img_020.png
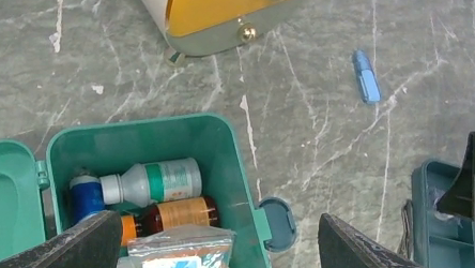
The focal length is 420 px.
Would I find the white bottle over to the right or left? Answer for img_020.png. left
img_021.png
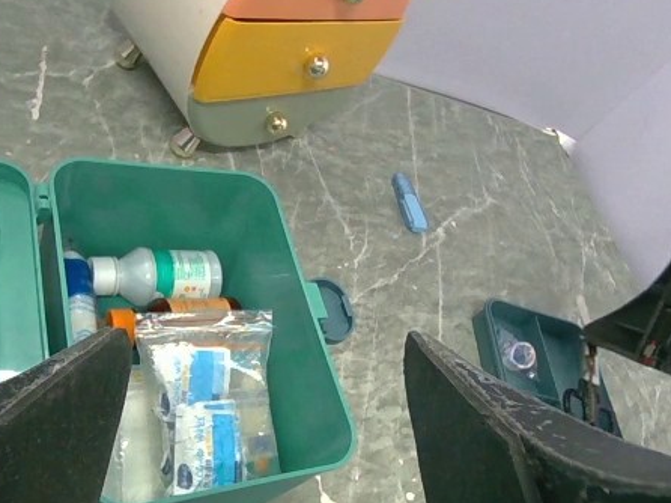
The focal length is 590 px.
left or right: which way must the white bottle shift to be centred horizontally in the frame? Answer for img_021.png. right
